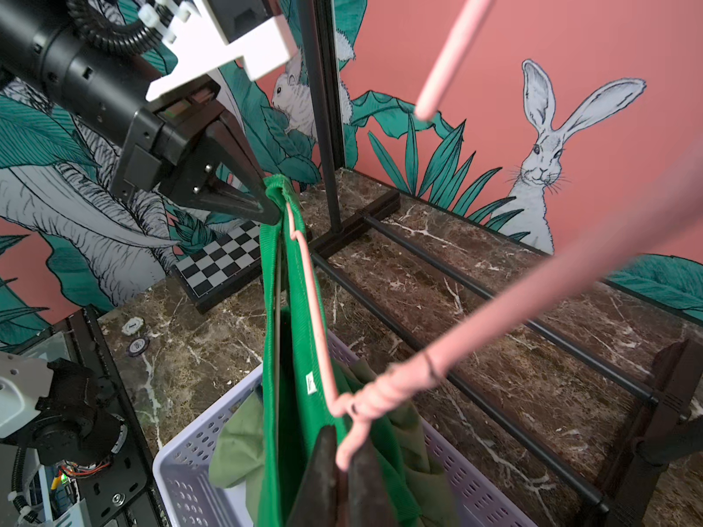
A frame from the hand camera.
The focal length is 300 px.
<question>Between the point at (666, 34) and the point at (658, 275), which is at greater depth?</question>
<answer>point at (658, 275)</answer>
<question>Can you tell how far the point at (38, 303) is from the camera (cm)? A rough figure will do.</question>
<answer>54</answer>
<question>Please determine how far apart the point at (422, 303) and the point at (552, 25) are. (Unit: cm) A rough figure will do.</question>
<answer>45</answer>
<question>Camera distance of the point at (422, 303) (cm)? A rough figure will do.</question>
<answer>55</answer>
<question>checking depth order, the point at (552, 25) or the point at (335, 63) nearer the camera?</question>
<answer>point at (552, 25)</answer>
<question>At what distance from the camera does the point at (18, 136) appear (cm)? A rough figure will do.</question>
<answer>43</answer>
